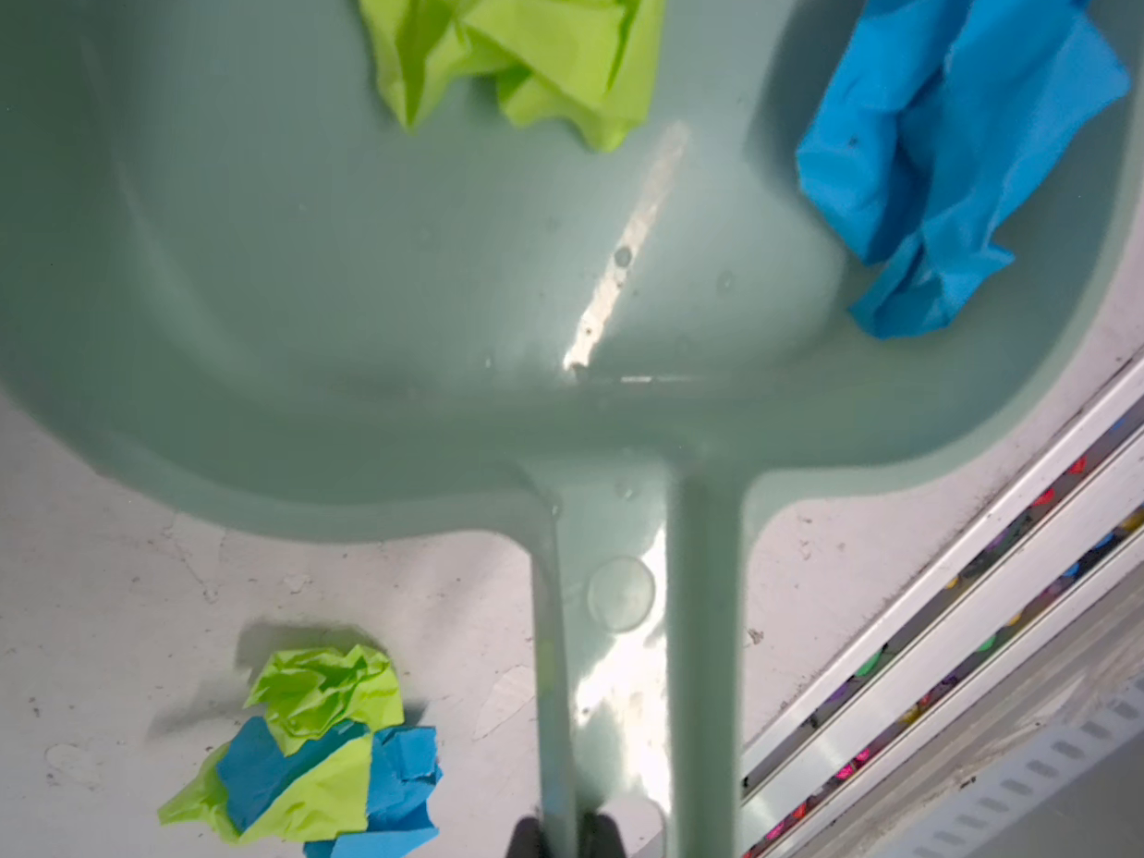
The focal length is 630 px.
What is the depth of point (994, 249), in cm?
8.7
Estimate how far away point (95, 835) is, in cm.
18.7
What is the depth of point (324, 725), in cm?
15.3
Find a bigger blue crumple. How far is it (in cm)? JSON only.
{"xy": [975, 74], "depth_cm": 7.9}
